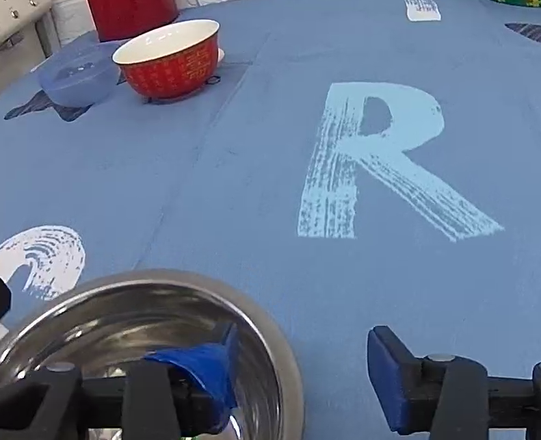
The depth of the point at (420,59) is 0.447 metres.
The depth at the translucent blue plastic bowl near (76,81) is 0.487 metres.
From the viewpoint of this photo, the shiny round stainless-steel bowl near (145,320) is 0.192 metres away.
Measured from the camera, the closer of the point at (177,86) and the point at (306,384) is the point at (306,384).
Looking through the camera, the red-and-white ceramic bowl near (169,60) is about 0.429 metres away.
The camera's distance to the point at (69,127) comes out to 0.485 metres.
